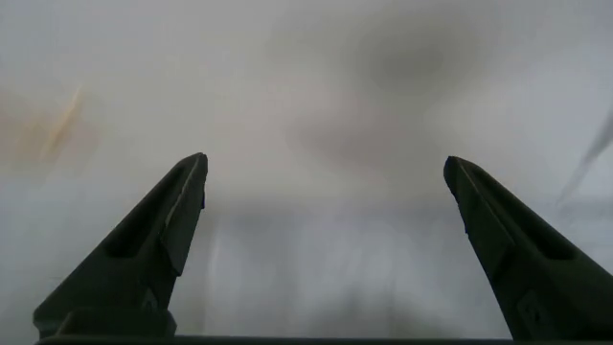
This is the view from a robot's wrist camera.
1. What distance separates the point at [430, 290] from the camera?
617 millimeters
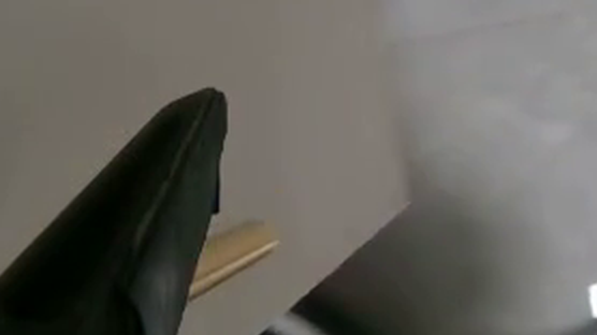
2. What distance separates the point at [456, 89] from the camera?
762 millimeters
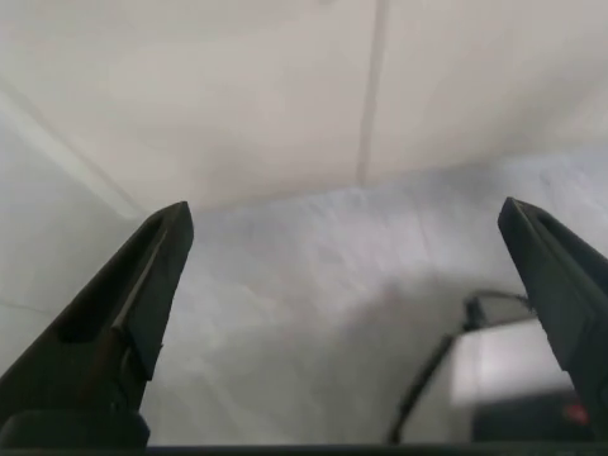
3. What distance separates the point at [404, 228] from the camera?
859 millimeters
